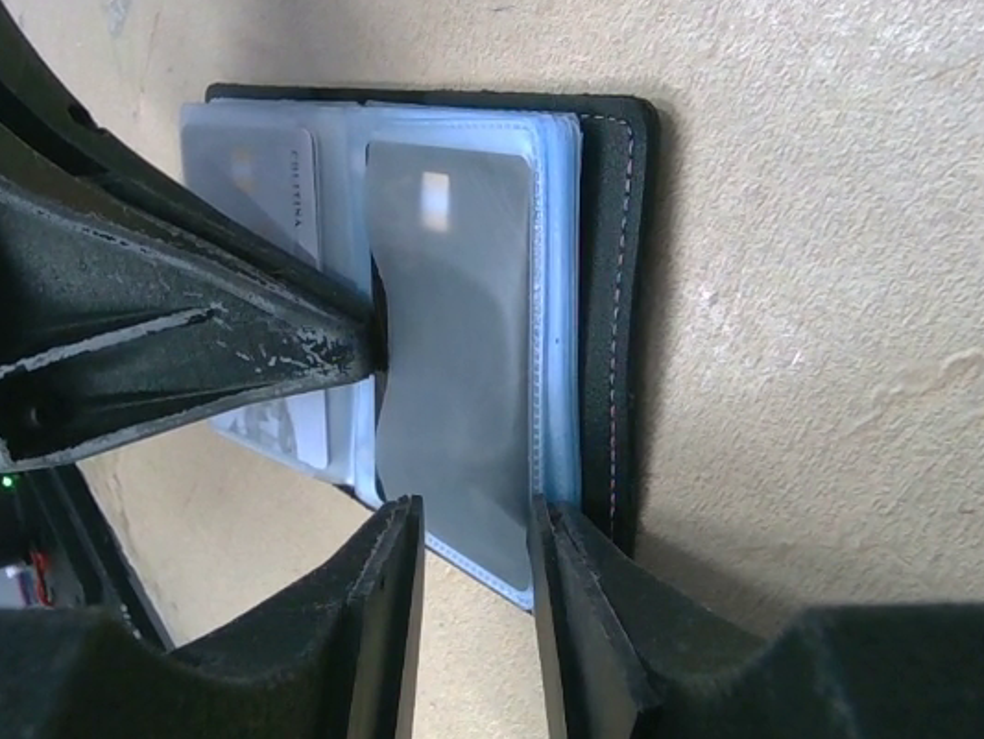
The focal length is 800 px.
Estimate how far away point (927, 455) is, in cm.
10.6
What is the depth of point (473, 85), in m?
0.157
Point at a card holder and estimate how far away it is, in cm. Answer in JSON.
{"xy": [621, 124], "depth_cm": 12.6}
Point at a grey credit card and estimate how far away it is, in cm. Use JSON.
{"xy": [445, 194], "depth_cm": 15.3}
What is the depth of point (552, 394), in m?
0.142
